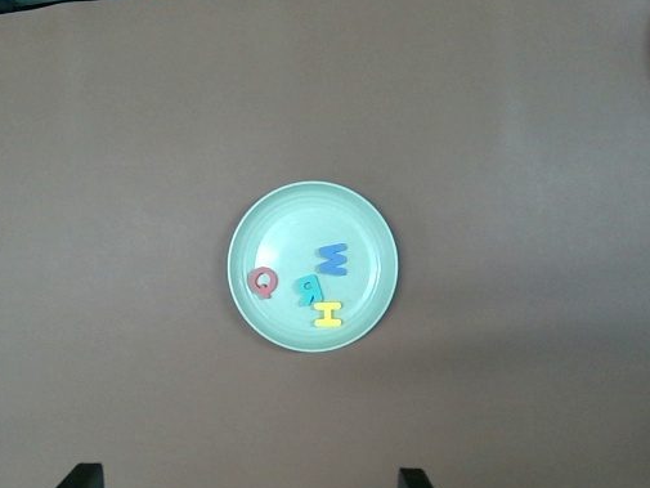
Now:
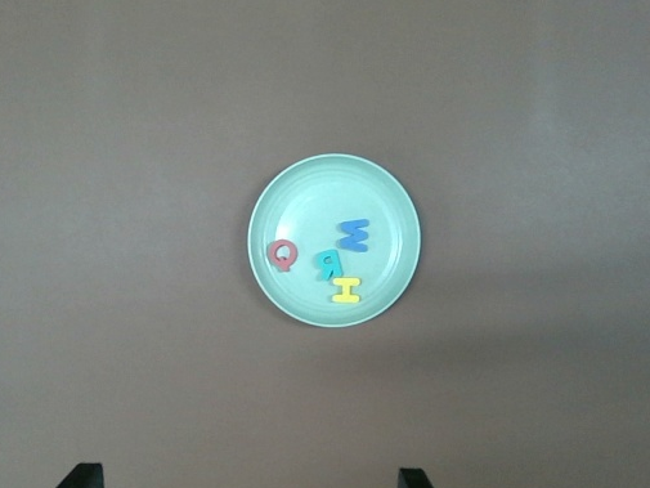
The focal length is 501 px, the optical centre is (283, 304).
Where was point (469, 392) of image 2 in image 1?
[456, 410]
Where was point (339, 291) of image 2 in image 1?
[320, 316]
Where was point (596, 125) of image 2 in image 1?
[566, 140]
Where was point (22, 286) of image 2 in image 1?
[9, 324]
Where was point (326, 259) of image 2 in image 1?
[306, 284]
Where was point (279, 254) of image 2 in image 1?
[260, 281]
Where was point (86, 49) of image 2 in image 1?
[64, 92]
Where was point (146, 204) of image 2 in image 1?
[127, 238]
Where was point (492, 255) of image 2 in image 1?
[471, 273]
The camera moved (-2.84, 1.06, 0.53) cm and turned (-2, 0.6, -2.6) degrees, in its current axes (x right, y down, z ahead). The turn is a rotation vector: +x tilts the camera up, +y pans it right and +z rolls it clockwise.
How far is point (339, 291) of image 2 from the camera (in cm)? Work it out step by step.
Same point in image 1: (320, 316)
Lens distortion: small
Without the rotation = (320, 316) rotated by (2, -0.6, 2.6) degrees = (315, 300)
Parallax in x = 315 - 339 = -24 px
Pixels from centre = 315 - 283 = 32 px
Depth = (focal length * move right - pixels from centre * move ahead) / parallax = (501 * (-2.84) - 32 * 0.53) / (-24) = (-1422.84 - 16.96) / (-24) = -1439.8 / (-24) = 60.0 cm
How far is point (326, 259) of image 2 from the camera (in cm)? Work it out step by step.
Same point in image 1: (306, 284)
Lens distortion: small
Without the rotation = (306, 284) rotated by (2, -0.6, 2.6) degrees = (302, 267)
Parallax in x = 302 - 326 = -24 px
Pixels from centre = 302 - 283 = 19 px
Depth = (focal length * move right - pixels from centre * move ahead) / parallax = (501 * (-2.84) - 19 * 0.53) / (-24) = (-1422.84 - 10.07) / (-24) = -1432.91 / (-24) = 59.7 cm
